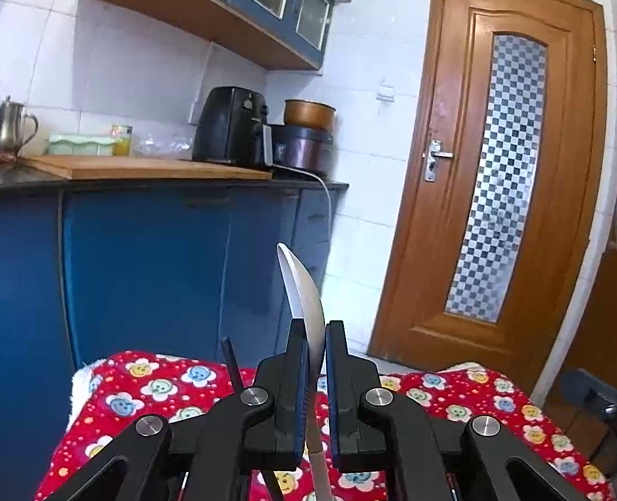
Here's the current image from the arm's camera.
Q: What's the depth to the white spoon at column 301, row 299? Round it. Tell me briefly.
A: Depth: 0.12 meters.
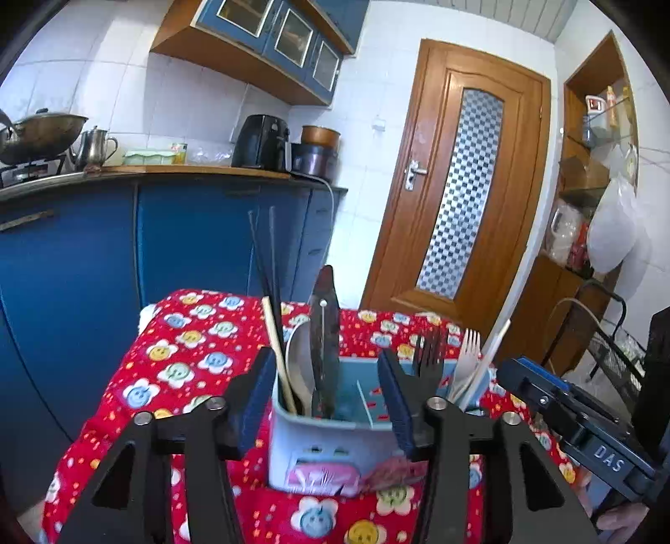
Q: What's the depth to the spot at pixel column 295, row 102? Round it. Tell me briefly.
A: Depth: 1.38 meters.
